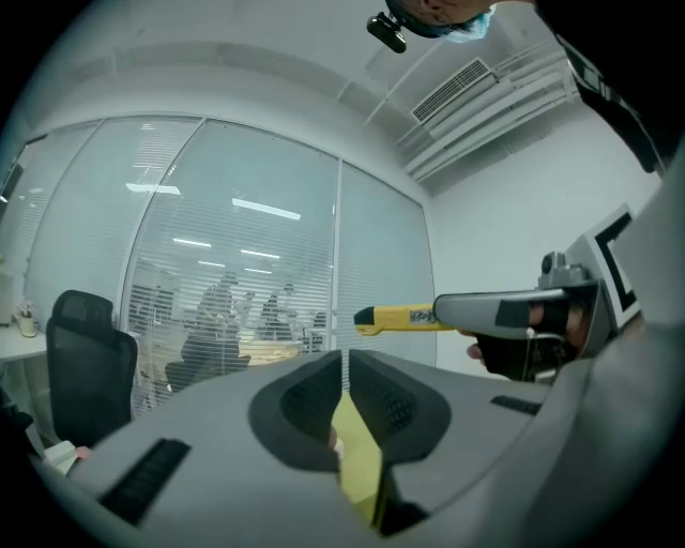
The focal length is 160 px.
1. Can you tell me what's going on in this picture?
A wide-angle gripper camera shows dark jaws holding something yellow while a second hand-held gripper holds a yellow and black object, in an office room with a glass wall and a desk chair.
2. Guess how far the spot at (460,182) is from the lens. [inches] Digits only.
58.4
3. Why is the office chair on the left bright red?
The office chair on the left is actually black, not red.
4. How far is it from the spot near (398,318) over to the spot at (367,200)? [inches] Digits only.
47.4
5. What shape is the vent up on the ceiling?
The ceiling vent is a long rectangle.
